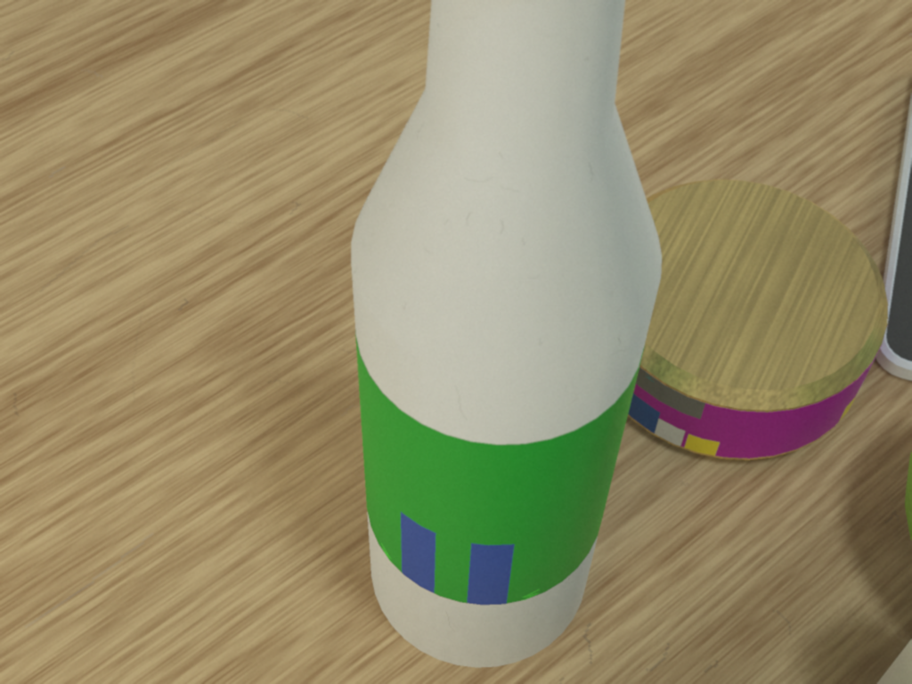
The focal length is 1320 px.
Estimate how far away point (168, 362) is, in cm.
40.5
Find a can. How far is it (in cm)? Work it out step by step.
Position in the image: (754, 321)
Edges: (750, 458), (772, 187)
Span in pixels = sqrt((772 - 750)^2 + (458 - 187)^2) = 272 px
Actual span ≈ 8.5 cm
Distance = focal length * actual span / span in pixels = 1320 * 8.5 / 272 = 41.2 cm
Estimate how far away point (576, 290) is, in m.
0.230
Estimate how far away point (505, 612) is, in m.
0.323
